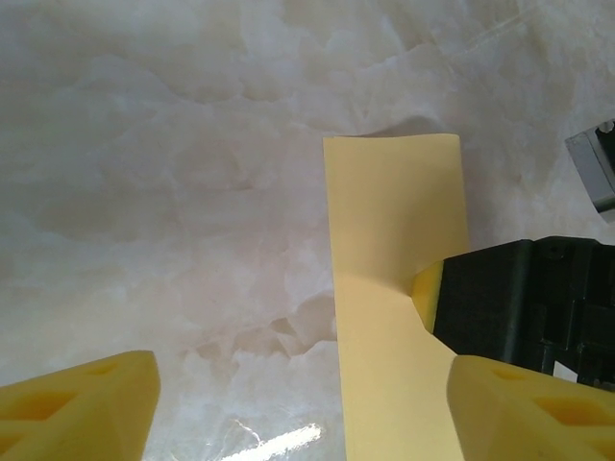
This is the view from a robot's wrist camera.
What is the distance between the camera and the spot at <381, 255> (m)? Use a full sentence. The camera is separated from the spot at <381, 255> by 0.221 meters.
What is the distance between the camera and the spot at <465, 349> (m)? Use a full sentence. The camera is separated from the spot at <465, 349> by 0.165 meters.
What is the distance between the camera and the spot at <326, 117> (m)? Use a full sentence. The camera is separated from the spot at <326, 117> by 0.206 meters.
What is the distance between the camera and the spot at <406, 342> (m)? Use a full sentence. The camera is separated from the spot at <406, 342> by 0.228 meters.
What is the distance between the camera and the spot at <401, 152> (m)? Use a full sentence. The camera is separated from the spot at <401, 152> by 0.235 meters.
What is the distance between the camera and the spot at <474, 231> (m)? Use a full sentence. The camera is separated from the spot at <474, 231> by 0.268 meters.
